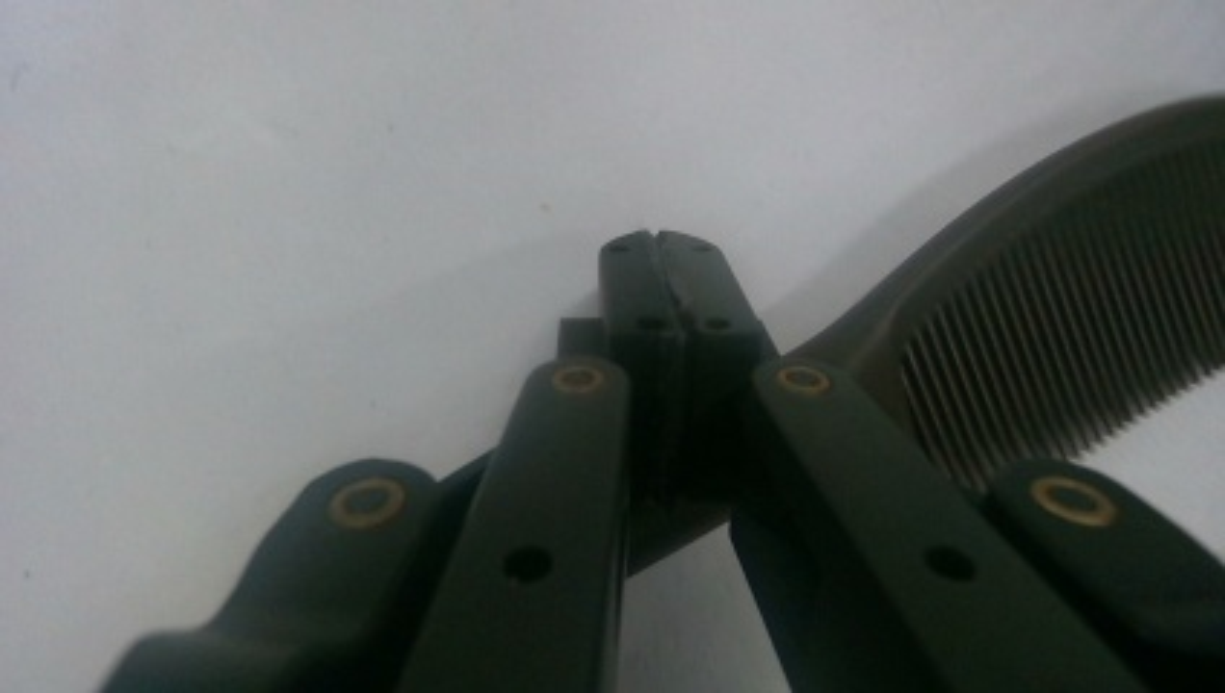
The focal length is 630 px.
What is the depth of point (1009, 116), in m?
0.123
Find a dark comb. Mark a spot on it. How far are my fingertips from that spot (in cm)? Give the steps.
Where the fingertips would meet: pixel (640, 319), depth ≈ 10.8 cm
Dark comb: pixel (1038, 324), depth ≈ 10.3 cm
Forward = object depth - fingertip depth = 10.3 - 10.8 = -0.5 cm
Right of the fingertips ≈ 6.6 cm
Down from the fingertips ≈ 0.1 cm
Total distance = √(forward² + right² + down²) = √((-0.5)² + 6.6² + 0.1²) = 6.6 cm
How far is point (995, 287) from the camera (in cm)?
10.1
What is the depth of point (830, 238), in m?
0.117
